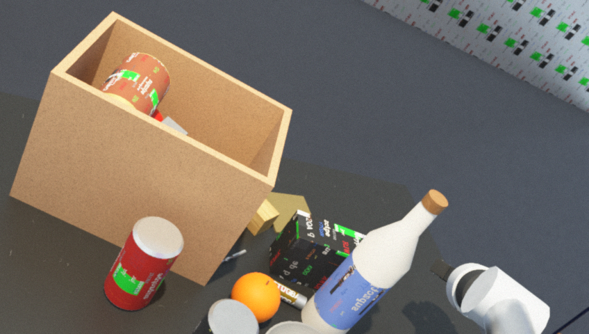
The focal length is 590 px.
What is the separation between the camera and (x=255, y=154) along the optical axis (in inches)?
37.71

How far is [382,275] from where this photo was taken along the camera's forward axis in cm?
81.7

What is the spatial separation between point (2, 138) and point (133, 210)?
0.251 metres

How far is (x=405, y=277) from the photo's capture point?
113.5 cm

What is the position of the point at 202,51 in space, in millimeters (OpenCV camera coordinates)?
(-408, -513, 2622)

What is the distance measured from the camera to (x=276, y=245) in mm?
980

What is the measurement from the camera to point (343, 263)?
871 millimetres

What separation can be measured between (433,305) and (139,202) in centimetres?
61.1

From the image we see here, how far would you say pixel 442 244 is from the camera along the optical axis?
2484 mm

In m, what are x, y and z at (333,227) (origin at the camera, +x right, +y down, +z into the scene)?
(0.064, 0.098, 0.967)

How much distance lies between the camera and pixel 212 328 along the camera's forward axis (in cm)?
67.9

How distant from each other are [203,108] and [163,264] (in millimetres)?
287

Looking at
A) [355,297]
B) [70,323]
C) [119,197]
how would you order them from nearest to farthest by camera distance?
1. [70,323]
2. [119,197]
3. [355,297]

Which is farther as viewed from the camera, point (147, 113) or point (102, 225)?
point (102, 225)

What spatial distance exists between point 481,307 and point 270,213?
400mm

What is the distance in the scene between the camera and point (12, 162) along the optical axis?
0.858 metres

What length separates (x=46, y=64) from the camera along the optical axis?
2.026 meters

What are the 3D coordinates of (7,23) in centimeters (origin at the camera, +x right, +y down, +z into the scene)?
(-100.9, -50.4, 207.7)

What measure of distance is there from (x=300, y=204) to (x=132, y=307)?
1.421 feet

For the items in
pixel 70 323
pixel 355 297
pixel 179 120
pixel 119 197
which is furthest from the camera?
pixel 179 120

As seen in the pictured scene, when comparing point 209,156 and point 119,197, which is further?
point 119,197

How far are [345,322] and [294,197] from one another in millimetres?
313
